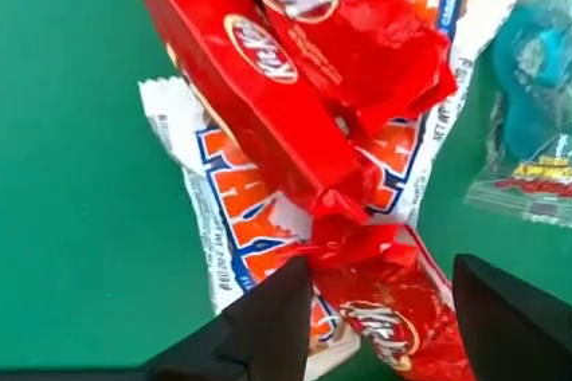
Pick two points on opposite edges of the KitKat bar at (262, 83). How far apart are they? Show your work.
Real span ≈ 2.1 cm
Opposite edges: (213, 116), (293, 63)
Apparent span = √((293 - 213)² + (116 - 63)²) = 96 px
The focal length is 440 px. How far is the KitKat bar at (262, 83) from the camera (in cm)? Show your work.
Distance = focal length · real span / apparent span = 440 · 2.1 / 96 = 9.6 cm
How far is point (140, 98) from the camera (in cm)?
12.2
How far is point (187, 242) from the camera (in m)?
0.134
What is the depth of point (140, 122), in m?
0.124
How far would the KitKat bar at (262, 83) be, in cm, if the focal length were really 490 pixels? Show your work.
Distance = focal length · real span / apparent span = 490 · 2.1 / 96 = 10.7 cm
